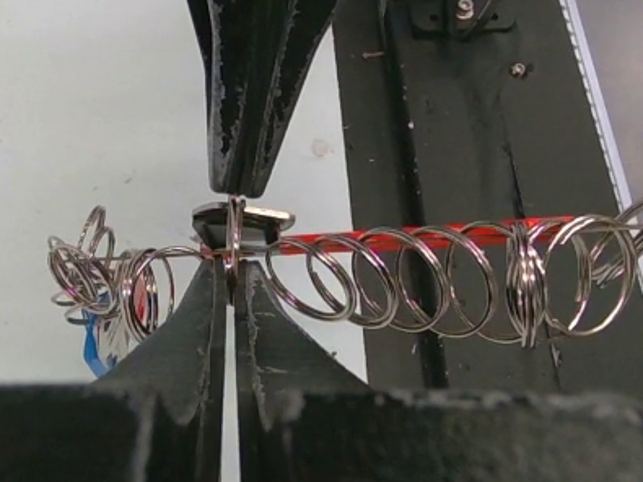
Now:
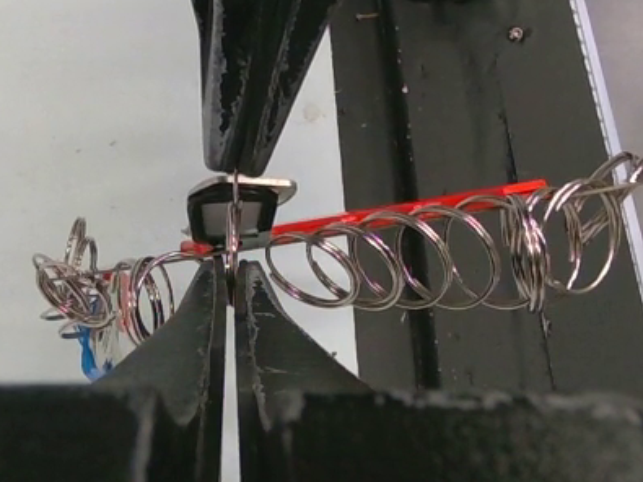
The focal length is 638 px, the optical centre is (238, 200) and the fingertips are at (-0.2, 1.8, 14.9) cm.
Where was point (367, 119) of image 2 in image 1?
[374, 154]
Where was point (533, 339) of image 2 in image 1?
[543, 369]
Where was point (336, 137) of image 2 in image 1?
[344, 172]
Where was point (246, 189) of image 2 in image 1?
[249, 218]
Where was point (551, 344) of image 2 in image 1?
[561, 374]
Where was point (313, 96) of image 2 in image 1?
[321, 132]
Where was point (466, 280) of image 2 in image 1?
[463, 308]
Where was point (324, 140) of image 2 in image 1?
[333, 175]
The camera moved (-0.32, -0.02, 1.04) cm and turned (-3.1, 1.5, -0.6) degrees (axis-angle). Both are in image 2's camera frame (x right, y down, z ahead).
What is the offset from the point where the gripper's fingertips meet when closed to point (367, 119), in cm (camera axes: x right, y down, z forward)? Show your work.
Match in image 1: (374, 154)
Lens distortion: small
Corrected for the turn = (374, 154) rotated by (3.1, -1.5, 0.6) degrees = (358, 121)
Disparity in x = 358 - 367 = -9 px, too small to triangulate
Estimated depth ≈ 39.3 cm
Right of the camera = (x - centre x) × depth / focal length = (367 - 238) × 39.3 / 638 = 7.9 cm
Down from the camera = (y - centre y) × depth / focal length = (119 - 200) × 39.3 / 638 = -5.0 cm
Offset = (right, down, depth) - fingertips = (7.9, -5.0, 39.3) - (-0.2, 1.8, 14.9) = (8.1, -6.8, 24.4) cm
Between the fingers? no
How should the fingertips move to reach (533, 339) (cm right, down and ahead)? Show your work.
Match in image 1: (543, 369)
Lens distortion: small, but the shift is too small to rely on once the turn is undone
Estimated depth ≈ 33.8 cm
Right of the camera = (x - centre x) × depth / focal length = (533 - 238) × 33.8 / 638 = 15.6 cm
Down from the camera = (y - centre y) × depth / focal length = (339 - 200) × 33.8 / 638 = 7.4 cm
Offset = (right, down, depth) - fingertips = (15.6, 7.4, 33.8) - (-0.2, 1.8, 14.9) = (15.8, 5.6, 18.9) cm
Between the fingers? no
